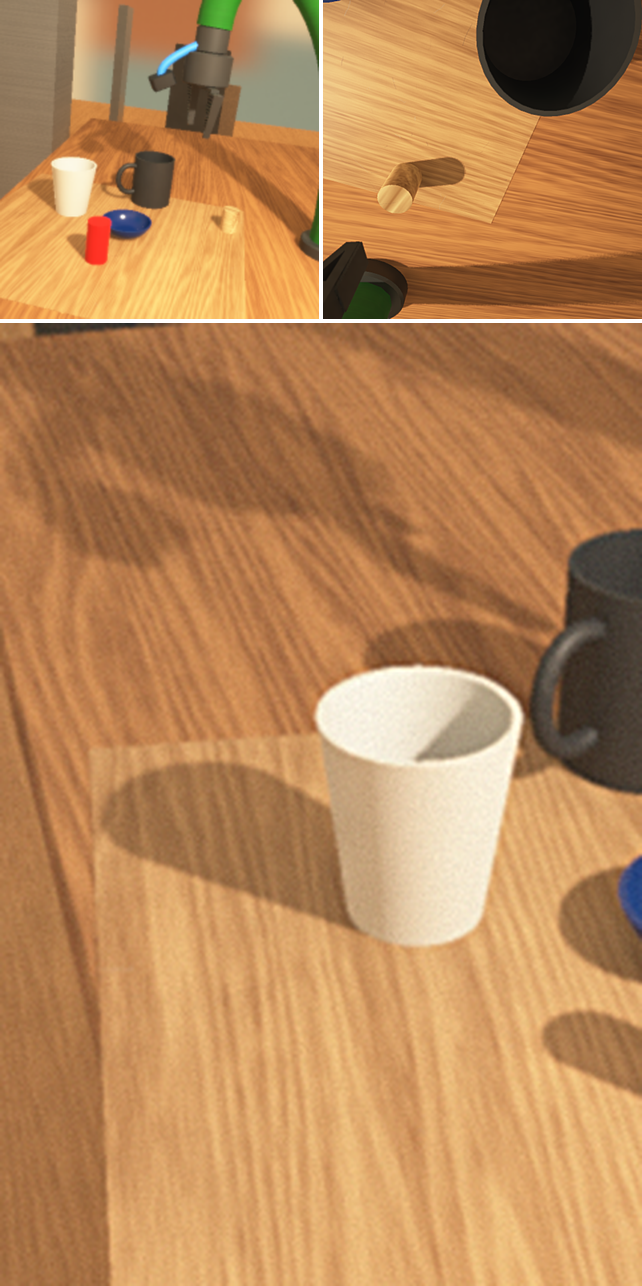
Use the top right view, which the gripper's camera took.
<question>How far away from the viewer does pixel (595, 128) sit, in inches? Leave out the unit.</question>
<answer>9.4</answer>
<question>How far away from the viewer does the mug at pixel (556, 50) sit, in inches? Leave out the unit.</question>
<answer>8.1</answer>
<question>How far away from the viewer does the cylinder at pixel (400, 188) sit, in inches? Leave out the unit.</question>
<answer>8.7</answer>
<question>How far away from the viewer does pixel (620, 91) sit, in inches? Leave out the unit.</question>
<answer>8.9</answer>
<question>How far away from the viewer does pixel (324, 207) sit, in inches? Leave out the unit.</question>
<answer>11.0</answer>
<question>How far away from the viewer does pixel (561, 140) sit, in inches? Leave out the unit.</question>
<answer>9.6</answer>
